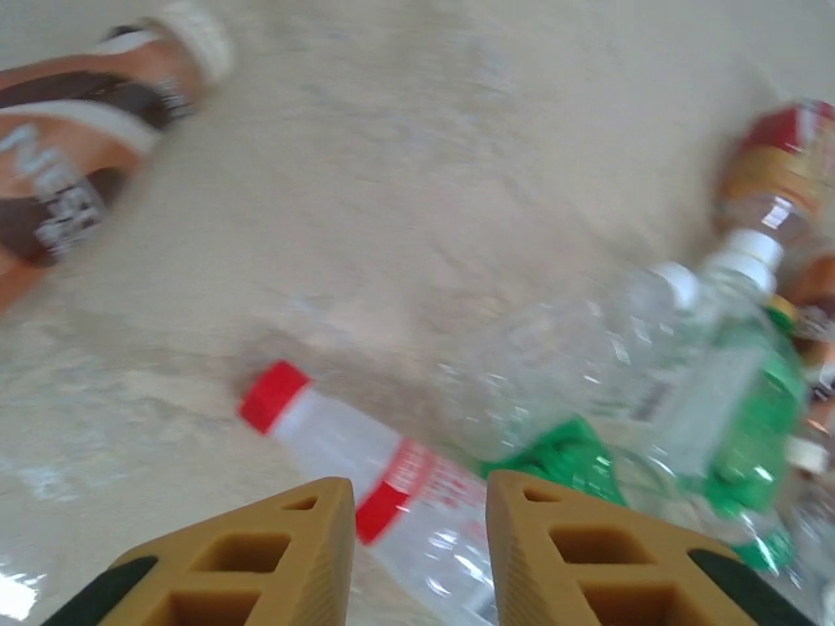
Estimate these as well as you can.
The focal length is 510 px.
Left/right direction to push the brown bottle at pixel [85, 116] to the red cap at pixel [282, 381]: right.
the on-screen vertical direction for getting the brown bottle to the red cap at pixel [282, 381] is down
